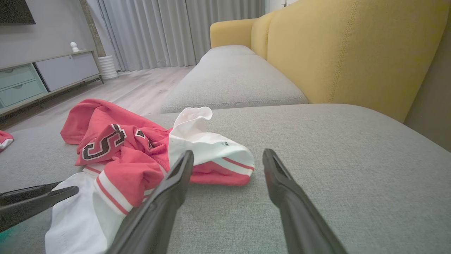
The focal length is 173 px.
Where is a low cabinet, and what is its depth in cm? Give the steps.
Location: (42, 74)
Edges: (38, 59), (50, 95)
Apparent size = √((50 - 38)² + (95 - 59)²) = 38 px
True size ≈ 37.8 cm
Depth = focal length × true size / apparent size = 173 × 37.8 / 38 = 172.1 cm
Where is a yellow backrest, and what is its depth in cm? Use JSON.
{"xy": [352, 52], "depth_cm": 47.9}
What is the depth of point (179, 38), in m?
3.388
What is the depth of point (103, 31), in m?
3.223
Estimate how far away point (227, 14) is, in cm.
319.9
